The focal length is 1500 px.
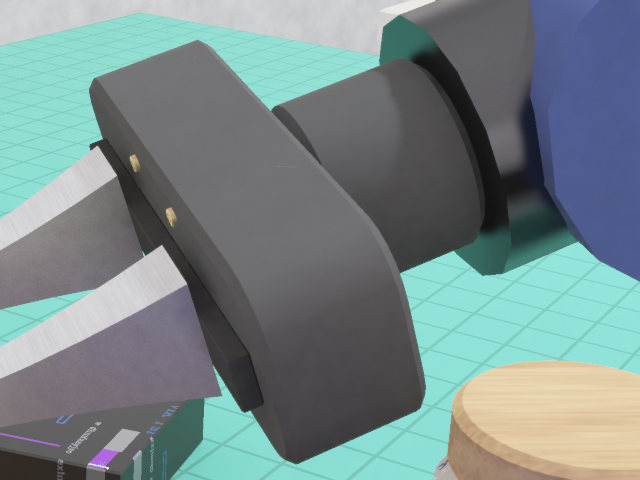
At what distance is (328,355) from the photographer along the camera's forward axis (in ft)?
1.15

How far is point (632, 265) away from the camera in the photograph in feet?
1.32

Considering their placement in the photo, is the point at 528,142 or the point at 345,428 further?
the point at 528,142

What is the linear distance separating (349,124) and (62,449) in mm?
205

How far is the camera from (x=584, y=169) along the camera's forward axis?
1.283 feet

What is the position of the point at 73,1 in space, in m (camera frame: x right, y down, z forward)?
(-0.525, -0.508, 3.188)

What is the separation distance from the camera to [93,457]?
21.25 inches

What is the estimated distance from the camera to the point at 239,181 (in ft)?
1.25

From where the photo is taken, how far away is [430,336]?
2.418 feet

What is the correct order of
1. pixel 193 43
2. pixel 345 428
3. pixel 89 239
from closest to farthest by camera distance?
pixel 345 428 → pixel 89 239 → pixel 193 43

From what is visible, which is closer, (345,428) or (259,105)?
(345,428)

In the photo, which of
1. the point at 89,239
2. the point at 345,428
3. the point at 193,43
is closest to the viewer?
the point at 345,428

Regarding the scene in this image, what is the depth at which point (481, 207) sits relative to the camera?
0.41 metres

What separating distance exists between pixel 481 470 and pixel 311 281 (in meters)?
0.07

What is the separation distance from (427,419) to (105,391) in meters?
0.29

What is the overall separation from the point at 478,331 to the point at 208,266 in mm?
398

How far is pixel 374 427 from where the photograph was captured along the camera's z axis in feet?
1.21

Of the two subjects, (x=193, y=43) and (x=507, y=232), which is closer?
(x=507, y=232)

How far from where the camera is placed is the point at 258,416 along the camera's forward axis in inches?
15.12

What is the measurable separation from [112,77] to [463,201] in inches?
4.52

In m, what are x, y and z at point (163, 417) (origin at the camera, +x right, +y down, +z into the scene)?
(-0.060, 0.068, 0.573)

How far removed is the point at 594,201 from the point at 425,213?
0.04 metres

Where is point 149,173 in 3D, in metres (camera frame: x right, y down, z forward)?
(-0.046, -0.018, 0.401)
